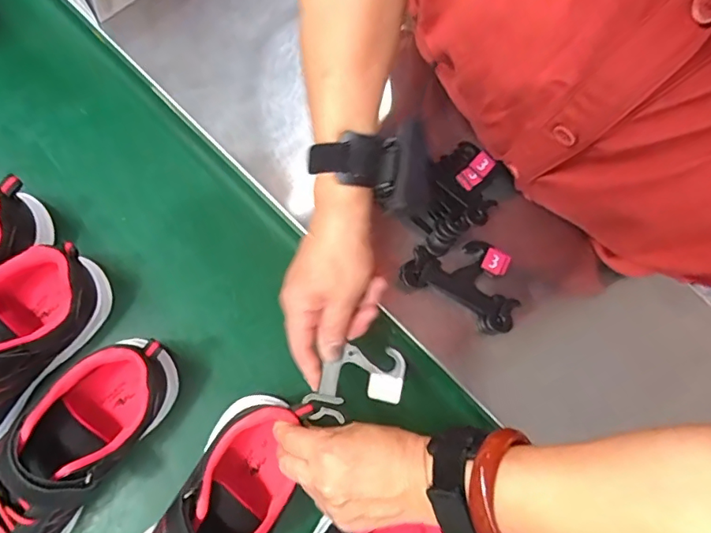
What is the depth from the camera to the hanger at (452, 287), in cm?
47.4
